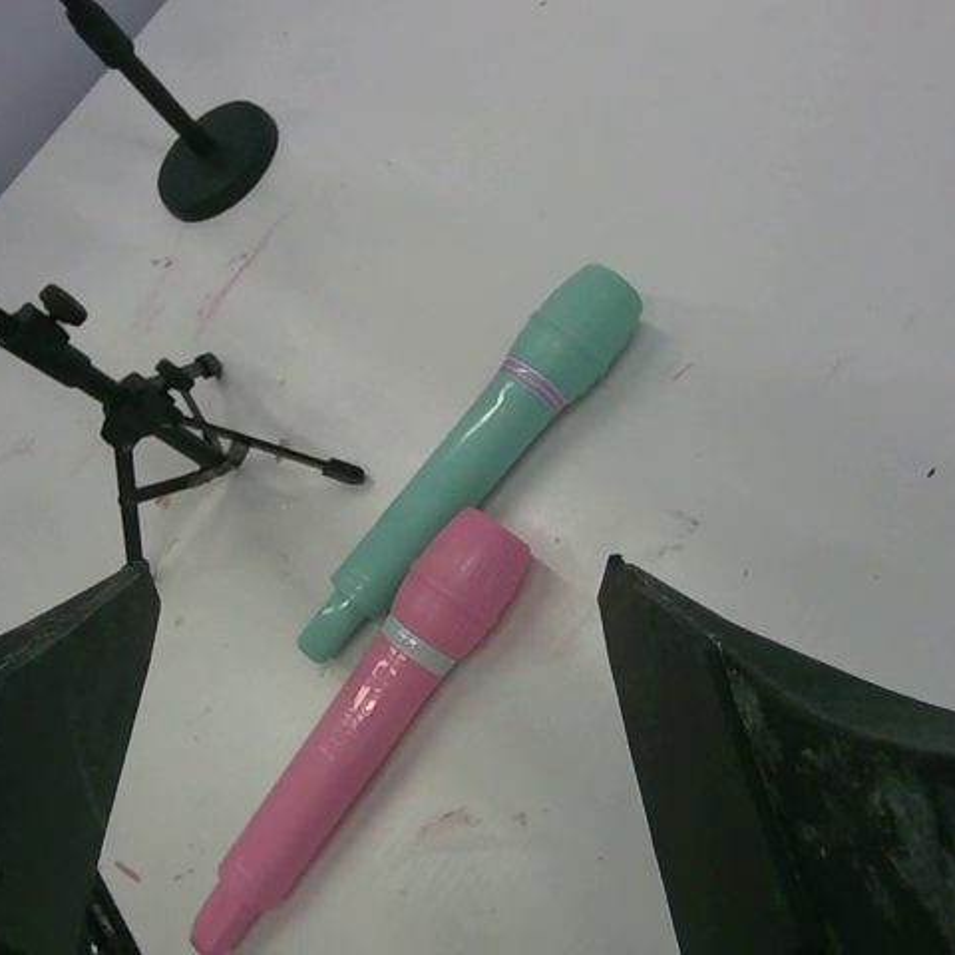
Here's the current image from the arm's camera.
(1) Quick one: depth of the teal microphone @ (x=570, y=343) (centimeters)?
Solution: Roughly 36 centimeters.
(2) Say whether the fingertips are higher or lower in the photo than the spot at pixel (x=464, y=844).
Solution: In the photo, the fingertips appear higher than the spot at pixel (x=464, y=844).
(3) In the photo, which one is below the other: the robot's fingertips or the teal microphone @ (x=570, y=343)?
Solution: In the photo, the robot's fingertips are below the teal microphone @ (x=570, y=343).
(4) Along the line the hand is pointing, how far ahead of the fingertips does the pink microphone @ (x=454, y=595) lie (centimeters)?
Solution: 10 centimeters ahead.
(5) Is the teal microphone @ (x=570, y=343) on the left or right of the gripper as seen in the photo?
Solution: That's right.
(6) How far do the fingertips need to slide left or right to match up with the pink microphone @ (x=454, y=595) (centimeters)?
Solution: About 3 centimeters to the right, I think.
